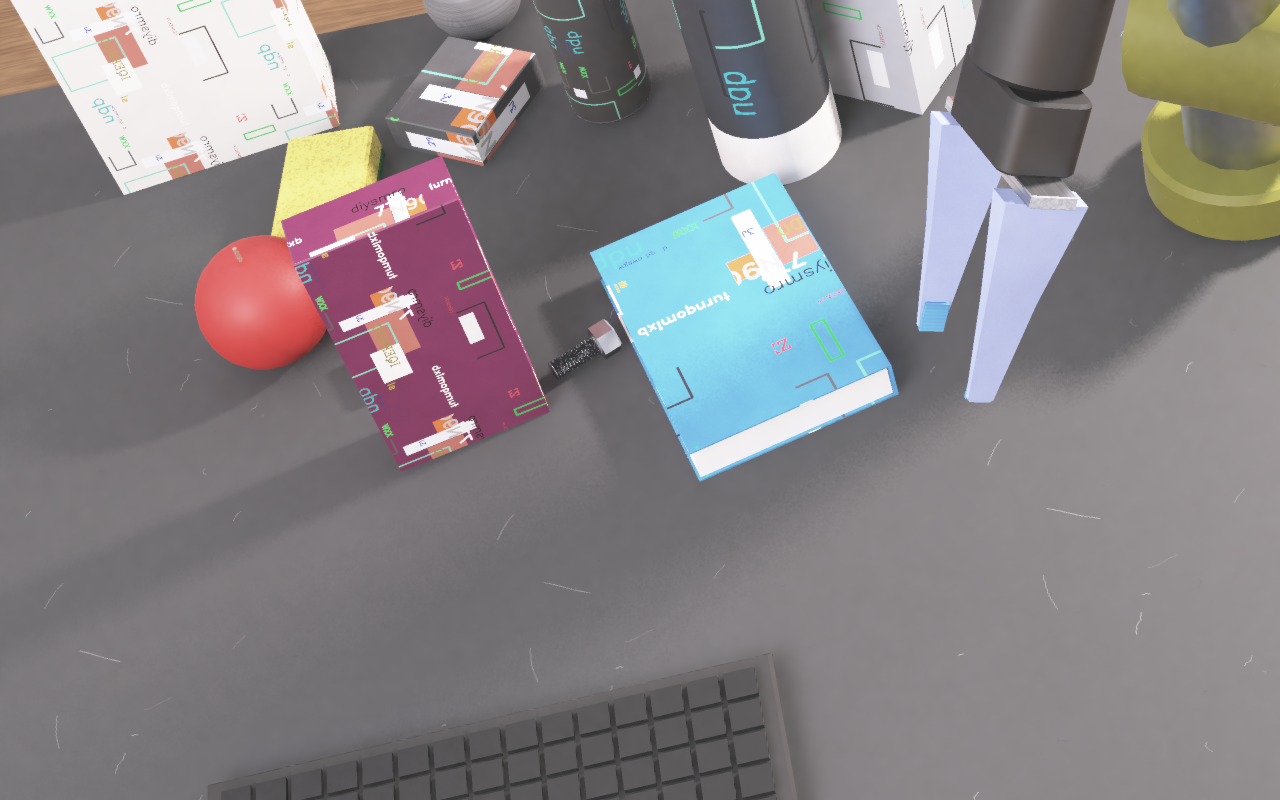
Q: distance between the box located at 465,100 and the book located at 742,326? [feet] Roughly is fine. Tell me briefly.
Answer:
The distance is about 1 foot.
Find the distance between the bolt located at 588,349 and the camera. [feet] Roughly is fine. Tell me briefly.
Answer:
Roughly 4 feet.
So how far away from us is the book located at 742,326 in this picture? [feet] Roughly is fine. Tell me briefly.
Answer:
The depth is 4 feet.
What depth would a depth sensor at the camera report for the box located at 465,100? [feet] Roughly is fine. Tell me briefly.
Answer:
It's roughly 5 feet from the lens.
